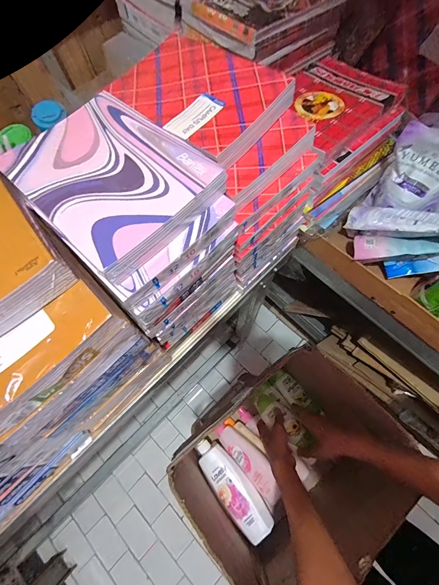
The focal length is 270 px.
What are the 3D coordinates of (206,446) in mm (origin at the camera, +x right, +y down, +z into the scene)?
(-33, 385, 680)

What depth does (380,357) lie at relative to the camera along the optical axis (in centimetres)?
74.9

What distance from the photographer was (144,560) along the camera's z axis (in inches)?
39.40

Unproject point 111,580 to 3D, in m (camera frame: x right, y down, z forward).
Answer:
(-0.385, 1.026, 0.973)

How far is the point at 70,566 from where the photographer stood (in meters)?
0.98

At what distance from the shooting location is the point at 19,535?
989mm

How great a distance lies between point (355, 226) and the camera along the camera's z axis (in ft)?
1.80

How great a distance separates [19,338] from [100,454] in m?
1.11

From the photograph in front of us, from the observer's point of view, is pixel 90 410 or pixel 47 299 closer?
pixel 47 299

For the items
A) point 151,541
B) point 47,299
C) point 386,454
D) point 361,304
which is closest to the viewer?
point 47,299

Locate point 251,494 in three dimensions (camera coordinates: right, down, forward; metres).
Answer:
(0.072, 0.459, 0.621)

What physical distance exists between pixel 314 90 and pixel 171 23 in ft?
0.98

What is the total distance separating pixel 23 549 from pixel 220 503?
800 mm

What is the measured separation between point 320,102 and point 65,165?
0.45m

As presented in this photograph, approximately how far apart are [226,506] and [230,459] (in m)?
0.09

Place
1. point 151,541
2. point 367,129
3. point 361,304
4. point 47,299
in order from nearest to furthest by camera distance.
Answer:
point 47,299 → point 367,129 → point 361,304 → point 151,541

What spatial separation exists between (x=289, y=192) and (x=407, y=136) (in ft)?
0.93

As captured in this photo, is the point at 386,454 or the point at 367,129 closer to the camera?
the point at 386,454

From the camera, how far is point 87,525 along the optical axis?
1026 millimetres

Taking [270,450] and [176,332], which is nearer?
[176,332]

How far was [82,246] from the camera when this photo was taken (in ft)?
0.83

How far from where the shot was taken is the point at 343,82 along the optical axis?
0.52 metres

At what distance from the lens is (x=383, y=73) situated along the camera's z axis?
62.6 cm
